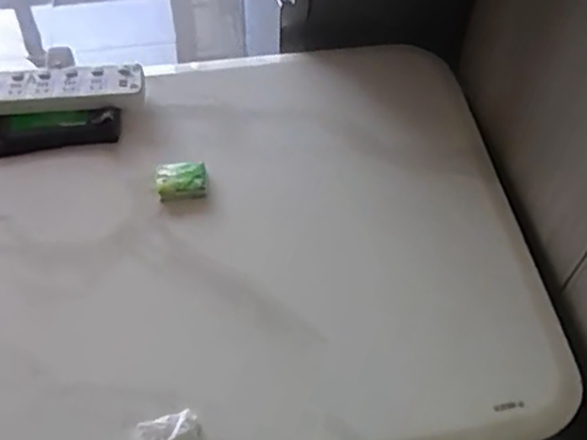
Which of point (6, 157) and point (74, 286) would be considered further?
point (6, 157)

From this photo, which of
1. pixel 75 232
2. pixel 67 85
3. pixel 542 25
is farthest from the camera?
pixel 67 85

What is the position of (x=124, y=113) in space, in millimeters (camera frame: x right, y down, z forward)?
(-263, -166, 1080)

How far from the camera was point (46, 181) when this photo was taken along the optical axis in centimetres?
103.5

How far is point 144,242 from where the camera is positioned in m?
0.961

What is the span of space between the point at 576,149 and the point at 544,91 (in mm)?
91

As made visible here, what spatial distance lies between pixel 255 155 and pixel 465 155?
315 mm

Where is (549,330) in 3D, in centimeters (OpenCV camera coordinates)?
(34.0, 14.6, 93.0)

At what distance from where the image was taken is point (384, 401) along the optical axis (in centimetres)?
93.8

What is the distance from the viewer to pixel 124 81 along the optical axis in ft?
3.581

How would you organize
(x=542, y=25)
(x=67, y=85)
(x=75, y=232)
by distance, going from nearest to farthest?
(x=542, y=25) < (x=75, y=232) < (x=67, y=85)

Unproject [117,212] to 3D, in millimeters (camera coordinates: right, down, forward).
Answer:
(-257, -12, 1011)

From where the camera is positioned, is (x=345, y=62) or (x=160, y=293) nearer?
(x=160, y=293)

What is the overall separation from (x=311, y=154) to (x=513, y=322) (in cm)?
37.4

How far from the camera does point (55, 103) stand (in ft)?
3.552

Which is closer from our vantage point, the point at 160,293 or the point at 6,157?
the point at 160,293

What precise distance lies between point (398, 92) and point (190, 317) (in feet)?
1.640

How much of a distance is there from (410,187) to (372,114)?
14.6cm

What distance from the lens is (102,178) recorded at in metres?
1.038

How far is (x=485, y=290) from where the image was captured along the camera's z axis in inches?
38.12

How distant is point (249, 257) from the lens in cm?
101.6

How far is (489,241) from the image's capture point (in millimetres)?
982

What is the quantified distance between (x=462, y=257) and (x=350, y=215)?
17.0 cm
